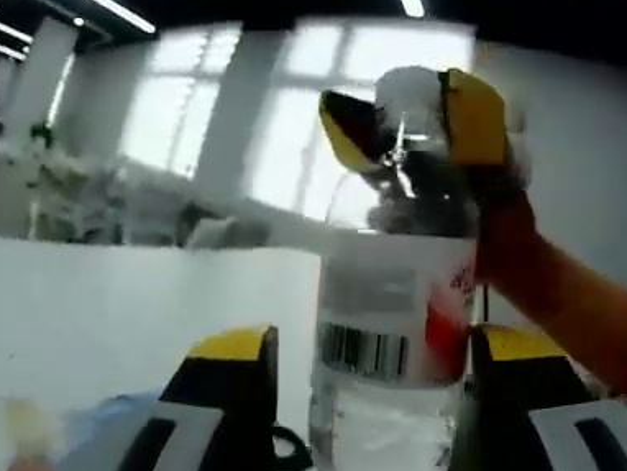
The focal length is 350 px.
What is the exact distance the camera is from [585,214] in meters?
1.81

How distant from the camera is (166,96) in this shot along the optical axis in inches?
142.32

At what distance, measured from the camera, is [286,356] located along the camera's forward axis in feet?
2.48

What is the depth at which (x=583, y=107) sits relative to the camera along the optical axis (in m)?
1.80

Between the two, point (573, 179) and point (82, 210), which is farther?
point (82, 210)

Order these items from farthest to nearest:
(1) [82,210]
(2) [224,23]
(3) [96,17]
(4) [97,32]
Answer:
(4) [97,32] > (3) [96,17] > (2) [224,23] > (1) [82,210]

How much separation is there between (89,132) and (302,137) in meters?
3.78

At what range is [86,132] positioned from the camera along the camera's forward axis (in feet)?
14.46

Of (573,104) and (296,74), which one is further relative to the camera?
(296,74)

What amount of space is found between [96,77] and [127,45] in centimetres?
88.6

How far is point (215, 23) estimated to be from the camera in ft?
11.04

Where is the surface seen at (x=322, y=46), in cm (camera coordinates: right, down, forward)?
(3.6, -164.6, 275.2)

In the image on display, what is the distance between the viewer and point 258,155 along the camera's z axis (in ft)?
9.78

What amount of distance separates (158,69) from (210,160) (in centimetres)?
172.5

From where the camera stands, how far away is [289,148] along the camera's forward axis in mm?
2851

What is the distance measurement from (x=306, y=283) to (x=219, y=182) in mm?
2015

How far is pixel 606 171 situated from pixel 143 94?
4902 millimetres

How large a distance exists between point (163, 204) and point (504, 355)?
287.8 centimetres

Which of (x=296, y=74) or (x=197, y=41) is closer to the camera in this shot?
(x=296, y=74)

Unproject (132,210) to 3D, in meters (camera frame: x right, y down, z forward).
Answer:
(-1.484, -0.142, 2.562)

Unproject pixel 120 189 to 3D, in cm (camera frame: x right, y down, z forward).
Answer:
(-168.4, -32.2, 267.0)

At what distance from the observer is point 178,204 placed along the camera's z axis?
2.69 metres

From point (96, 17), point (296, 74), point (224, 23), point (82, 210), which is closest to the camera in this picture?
point (82, 210)
